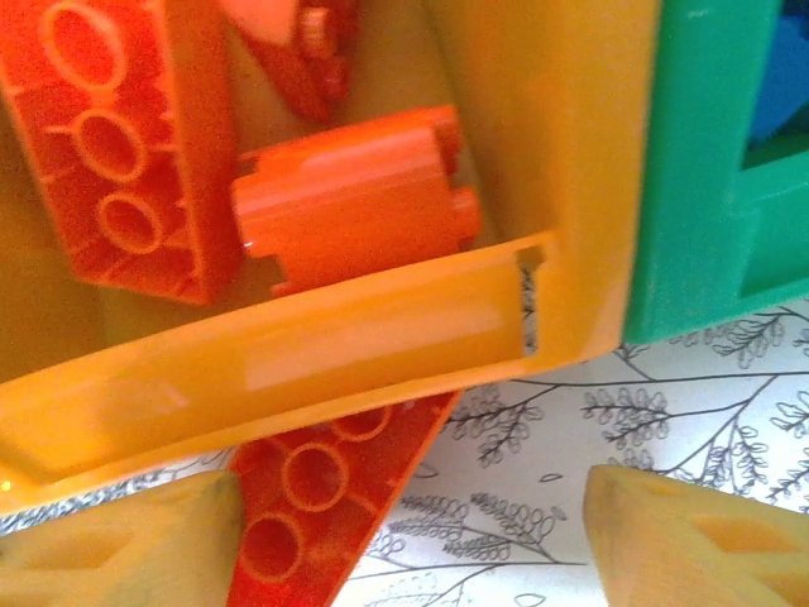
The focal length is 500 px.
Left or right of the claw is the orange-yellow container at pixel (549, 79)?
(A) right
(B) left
(A)
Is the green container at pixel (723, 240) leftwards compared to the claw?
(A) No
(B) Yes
(A)
